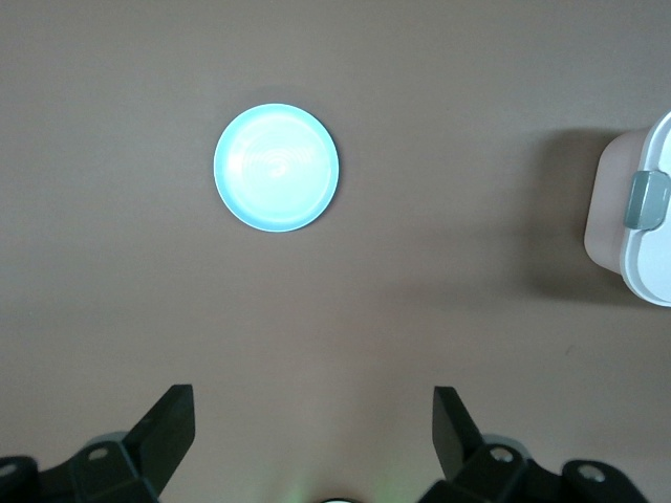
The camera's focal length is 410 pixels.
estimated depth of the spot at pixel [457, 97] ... 586 mm.
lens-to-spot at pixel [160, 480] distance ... 123 mm.
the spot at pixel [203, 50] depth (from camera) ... 587 mm.
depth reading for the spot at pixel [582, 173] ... 598 mm.
